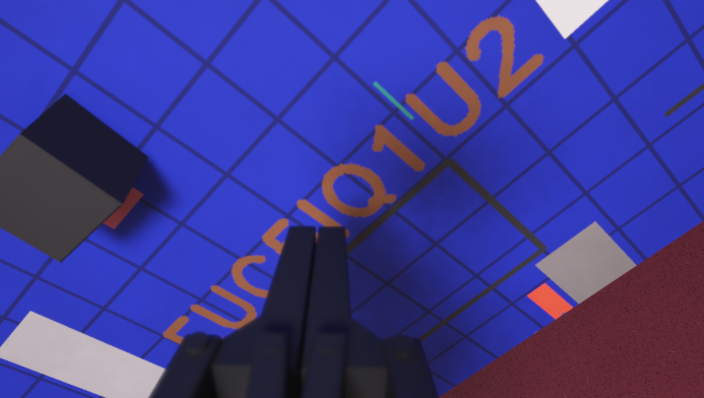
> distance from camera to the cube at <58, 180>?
In camera coordinates, the cube at <58, 180> has a depth of 0.148 metres.
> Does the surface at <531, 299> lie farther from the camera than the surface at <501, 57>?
yes
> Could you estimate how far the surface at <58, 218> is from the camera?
The camera sees the surface at <58, 218> at a depth of 0.156 metres.
